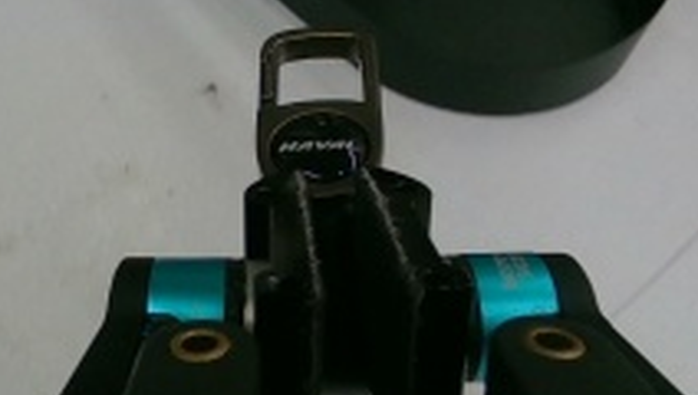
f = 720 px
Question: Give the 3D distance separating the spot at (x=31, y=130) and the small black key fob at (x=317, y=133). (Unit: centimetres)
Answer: 19.1 cm

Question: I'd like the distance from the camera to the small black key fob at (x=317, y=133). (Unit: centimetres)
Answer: 12.3 cm

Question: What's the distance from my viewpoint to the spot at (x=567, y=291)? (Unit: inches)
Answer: 3.4 in

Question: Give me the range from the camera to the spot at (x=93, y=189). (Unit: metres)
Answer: 0.260 m

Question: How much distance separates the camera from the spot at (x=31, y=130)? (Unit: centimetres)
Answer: 27.1 cm

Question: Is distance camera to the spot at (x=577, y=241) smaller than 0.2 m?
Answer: no

